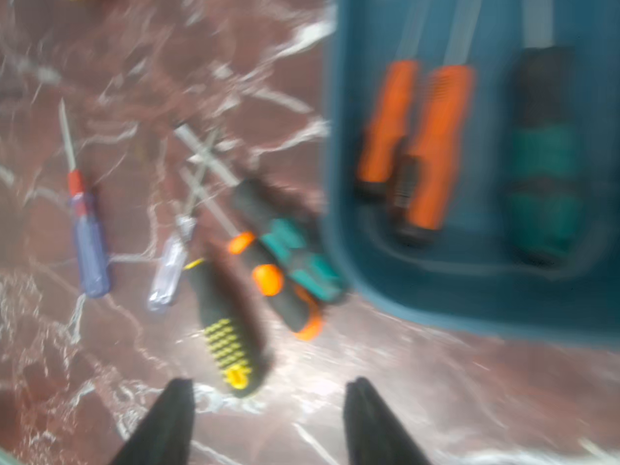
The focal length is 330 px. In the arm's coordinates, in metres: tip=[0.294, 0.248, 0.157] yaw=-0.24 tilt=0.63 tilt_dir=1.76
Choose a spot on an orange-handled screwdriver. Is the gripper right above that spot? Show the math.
Orange-handled screwdriver: pixel (293, 304)
Going straight down, the gripper lands at: (329, 304)
Offset right in the image ≈ -0.020 m
Offset up in the image ≈ 0.002 m
Image right, in the arm's axes = (cos(yaw), sin(yaw)) = (cos(-0.24), sin(-0.24)) = (0.971, -0.238)
Image up, in the arm's axes = (-sin(yaw), cos(yaw)) = (0.238, 0.971)
Move = offset right × image right + offset up × image up = -0.020 × (0.971, -0.238) + 0.002 × (0.238, 0.971) = (-0.019, 0.007) m
Target = tip + move = (0.294, 0.248) + (-0.019, 0.007) = (0.275, 0.255) m
Length of the move = √((-0.019)² + 0.007²) = 0.02025 m
Lined up (within 0.02 m)? 0.02025 ≥ 0.02, so no
